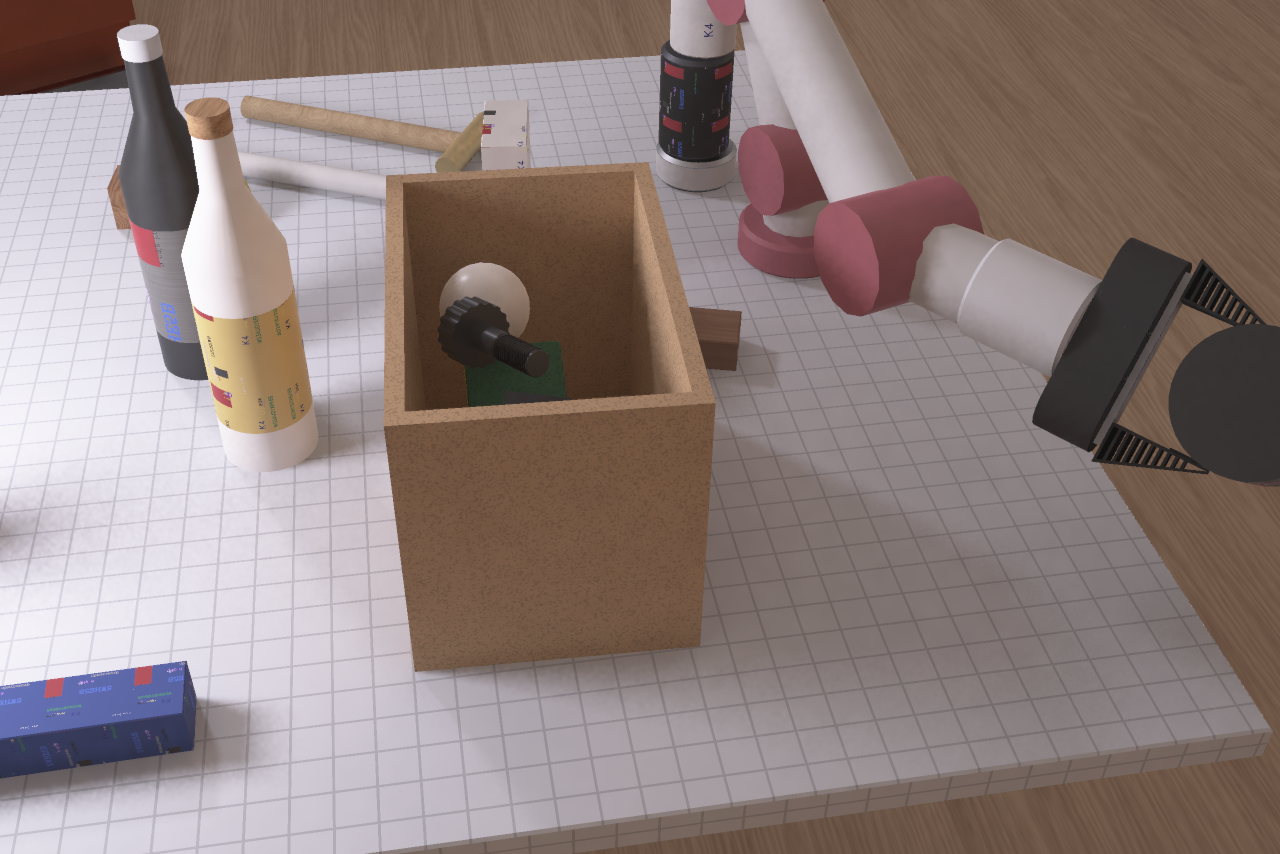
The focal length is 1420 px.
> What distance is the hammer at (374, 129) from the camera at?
155 centimeters.
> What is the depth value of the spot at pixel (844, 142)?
108 centimeters.
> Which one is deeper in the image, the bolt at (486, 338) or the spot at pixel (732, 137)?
The spot at pixel (732, 137).
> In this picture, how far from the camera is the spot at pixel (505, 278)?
104 centimeters.
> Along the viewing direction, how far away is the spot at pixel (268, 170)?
148 centimeters.
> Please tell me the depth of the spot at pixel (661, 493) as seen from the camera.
91 centimeters.
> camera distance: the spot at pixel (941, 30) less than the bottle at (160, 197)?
No.
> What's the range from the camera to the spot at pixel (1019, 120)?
300 centimeters.
